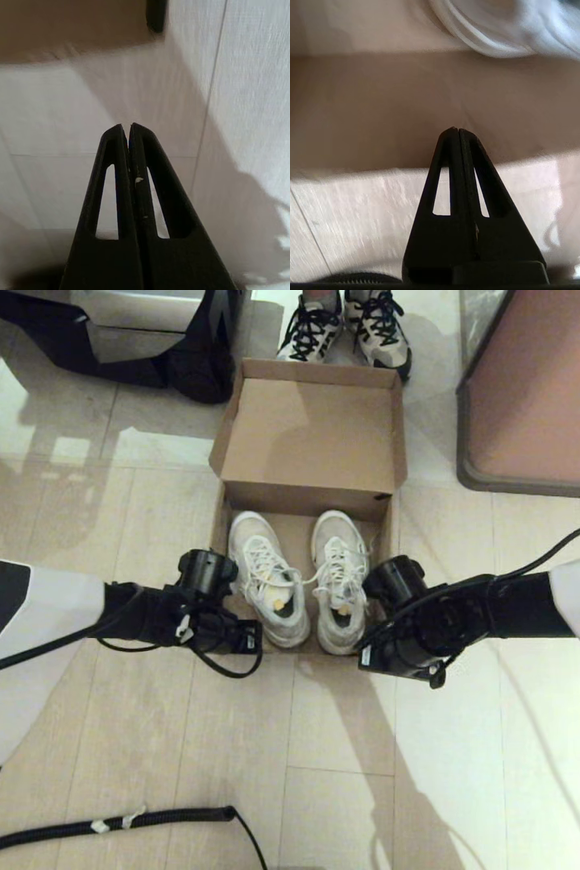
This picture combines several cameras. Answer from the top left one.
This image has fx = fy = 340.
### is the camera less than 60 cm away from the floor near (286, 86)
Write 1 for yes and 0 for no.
1

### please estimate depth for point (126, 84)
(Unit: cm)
The camera is 28.4 cm from point (126, 84).

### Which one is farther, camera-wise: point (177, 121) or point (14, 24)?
Point (177, 121) is more distant.

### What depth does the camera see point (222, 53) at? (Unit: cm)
It's about 26.1 cm away.

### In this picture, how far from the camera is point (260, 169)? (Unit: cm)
36.7 cm or so.

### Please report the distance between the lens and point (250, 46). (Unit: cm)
It's 25.7 cm away.

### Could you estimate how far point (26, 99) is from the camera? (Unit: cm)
Its depth is about 29.6 cm.

